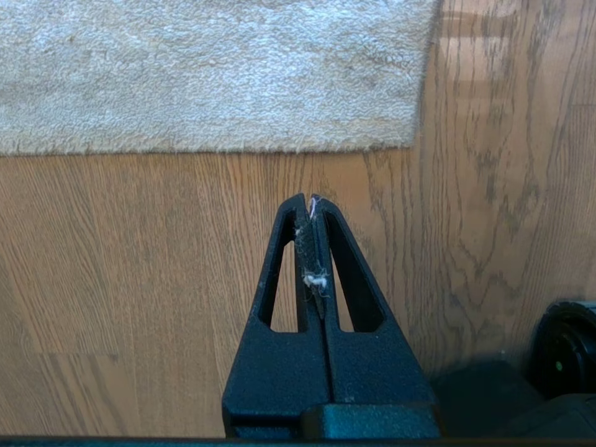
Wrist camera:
Operator: what is distance of the spot at (587, 411) to the camera
In centimeters, please. Number only.
Robot: 33.4
Operator: Give me the direct distance from the spot at (574, 239) to the spot at (464, 394). In centimeters, please. Number only.
Robot: 21.7
Operator: Can you tell how far the spot at (464, 394) is from the camera? In centimeters, please. Number only.
Robot: 47.0
Operator: From where this photo was taken, how far away is the spot at (328, 100)? In centimeters, please. Number only.
Robot: 38.6
Operator: how far away is the spot at (436, 149) from the camera in this shot
In centimeters, please. Number only.
Robot: 43.5
Operator: For this image, determine the depth of the spot at (154, 183). In centimeters, please. Number only.
Robot: 44.3
Operator: What's the depth of the spot at (574, 239) in this frame? In centimeters, please. Number only.
Robot: 47.7
